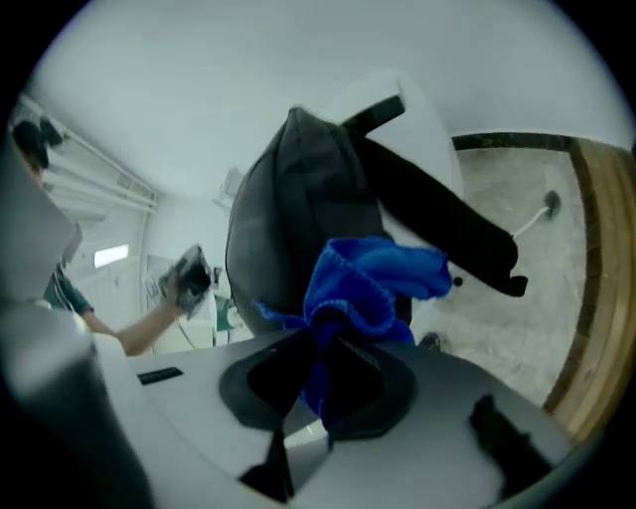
Question: Please tell me whether point <220, 325> or point <217, 225> is farther from the camera. Answer in JSON.
Answer: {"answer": "point <217, 225>"}

Question: Please tell me whether point <225, 310> or point <217, 338> is farther from the camera. Answer in JSON.
Answer: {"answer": "point <217, 338>"}

Question: Where along the depth axis is point <218, 231>, counting from the camera? [metres] Answer in JSON.
Answer: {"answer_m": 3.24}

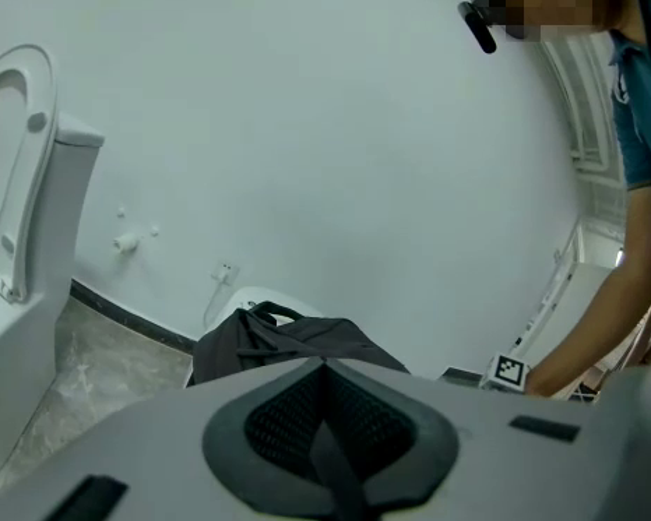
Question: Please tell me whether point <444, 355> or point <377, 141> is farther from the camera. Answer in JSON.
Answer: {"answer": "point <444, 355>"}

Question: Please tell me whether point <301, 130> or point <407, 303> is farther from the camera. Answer in JSON.
Answer: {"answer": "point <407, 303>"}

Question: Where along the depth axis is point <259, 113>, counting from the camera? [metres] Answer in JSON.
Answer: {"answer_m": 0.56}

